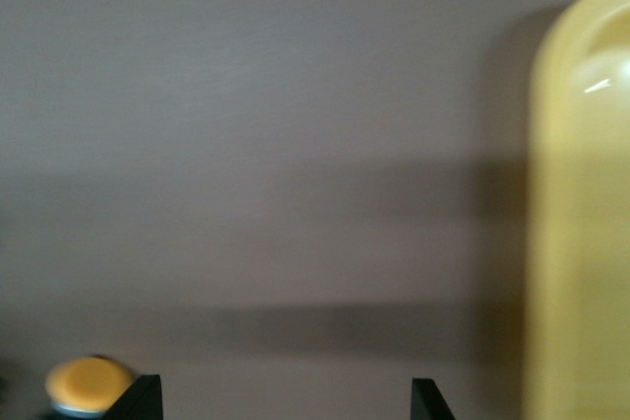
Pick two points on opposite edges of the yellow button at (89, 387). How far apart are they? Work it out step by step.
True size ≈ 3.4 cm
Opposite edges: (89, 358), (89, 416)
Apparent size = 416 - 358 = 58 px
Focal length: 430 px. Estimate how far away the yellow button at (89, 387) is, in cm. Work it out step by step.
Depth = focal length · true size / apparent size = 430 · 3.4 / 58 = 25.2 cm
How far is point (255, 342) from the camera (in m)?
0.250
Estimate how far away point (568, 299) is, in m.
0.225
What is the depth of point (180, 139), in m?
0.226
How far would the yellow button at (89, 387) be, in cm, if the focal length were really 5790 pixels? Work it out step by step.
Depth = focal length · true size / apparent size = 5790 · 3.4 / 58 = 339.4 cm
